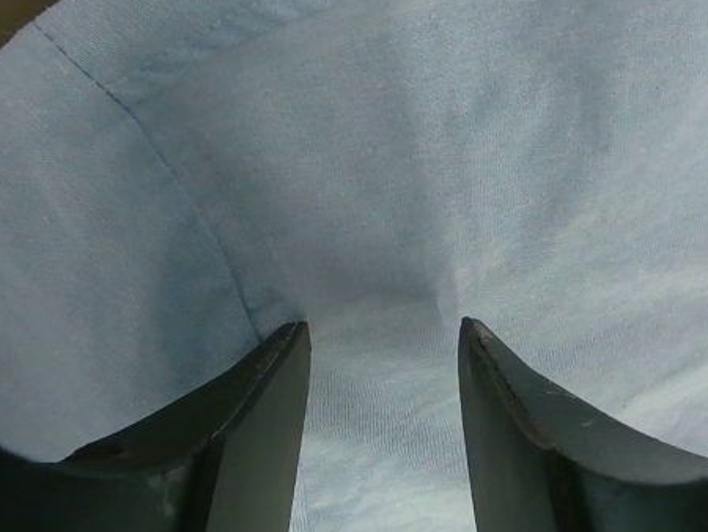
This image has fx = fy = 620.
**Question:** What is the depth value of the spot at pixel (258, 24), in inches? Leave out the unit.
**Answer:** 4.7

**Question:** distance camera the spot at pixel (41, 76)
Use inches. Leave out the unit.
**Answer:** 4.3

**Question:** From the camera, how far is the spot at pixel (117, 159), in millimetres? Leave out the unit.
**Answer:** 121

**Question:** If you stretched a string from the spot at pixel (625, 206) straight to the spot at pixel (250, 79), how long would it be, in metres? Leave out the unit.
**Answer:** 0.098

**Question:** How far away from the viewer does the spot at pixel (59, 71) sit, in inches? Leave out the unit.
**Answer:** 4.3

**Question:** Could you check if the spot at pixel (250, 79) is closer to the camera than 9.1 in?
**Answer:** Yes.

